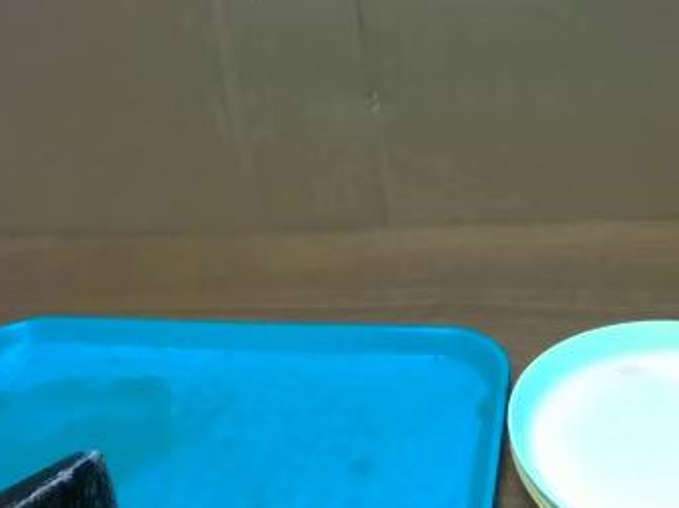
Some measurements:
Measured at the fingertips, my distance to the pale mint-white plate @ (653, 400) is 0.313 metres.
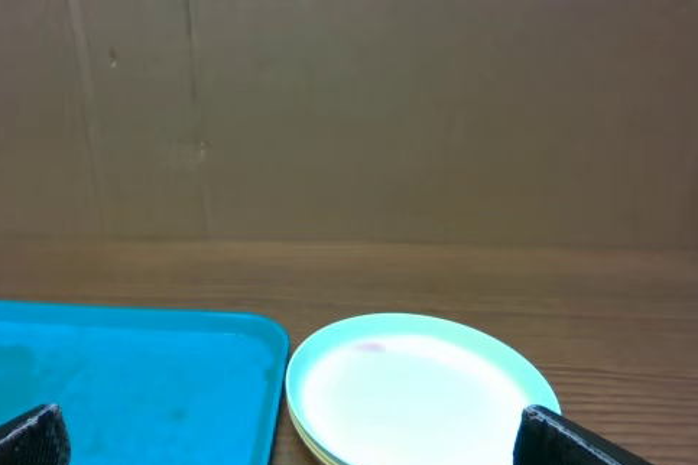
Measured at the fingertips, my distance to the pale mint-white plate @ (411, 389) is 0.293 metres.
